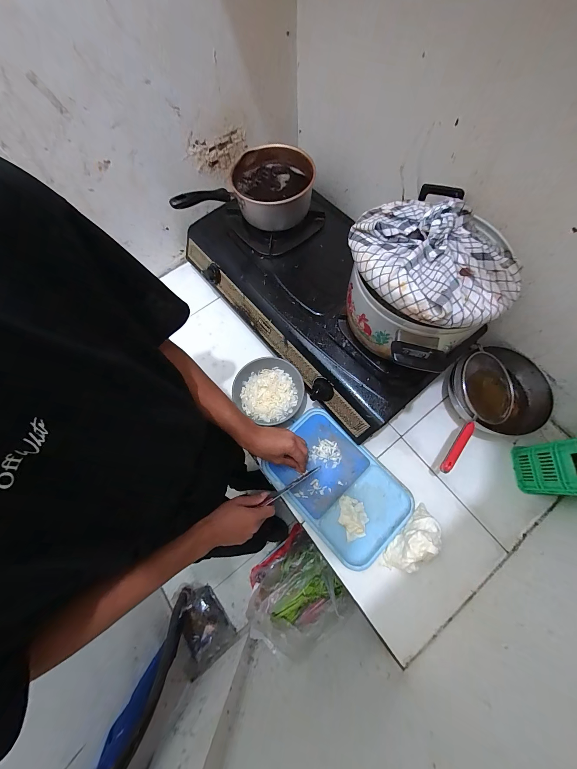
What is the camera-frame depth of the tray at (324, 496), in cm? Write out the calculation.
Opposite edges: (292, 425), (401, 528)
Physical size across the view ≈ 32.4 cm
Size in the image = √((401 - 292)² + (528 - 425)²) = 150 px
Focal length ≈ 270 px
Depth = focal length × physical size / size in the image = 270 × 32.4 / 150 = 58.3 cm
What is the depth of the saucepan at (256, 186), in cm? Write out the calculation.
Opposite edges: (175, 196), (294, 227)
Physical size across the view ≈ 28.0 cm
Size in the image = √((294 - 175)² + (227 - 196)²) = 123 px
Depth = focal length × physical size / size in the image = 270 × 28.0 / 123 = 61.5 cm
